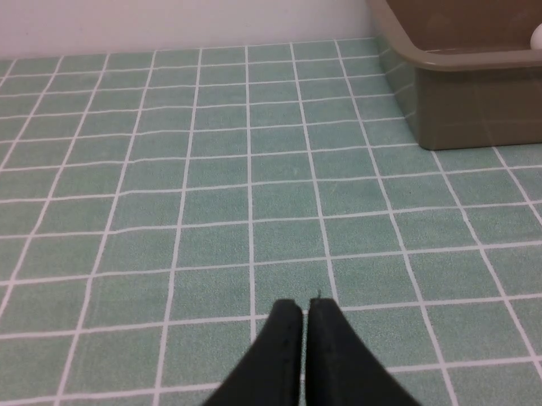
**Question:** which one is more distant point (x=46, y=83) or point (x=464, y=274)
**Answer:** point (x=46, y=83)

**Question:** Tell me if point (x=323, y=52) is farther away than point (x=58, y=224).
**Answer:** yes

**Question:** Tell me the distance from the viewpoint to point (x=4, y=276). I need it in cm.
**Answer:** 34.1 centimetres

**Question:** In this image, which is closer: point (x=491, y=226) or point (x=383, y=326)?
**Answer:** point (x=383, y=326)

**Question:** How far off is point (x=58, y=224) from point (x=4, y=276), in cm?
**Answer:** 5.3 centimetres

**Question:** What's the 3D distance point (x=464, y=274) to point (x=491, y=226), in cm?
**Answer:** 5.4 centimetres

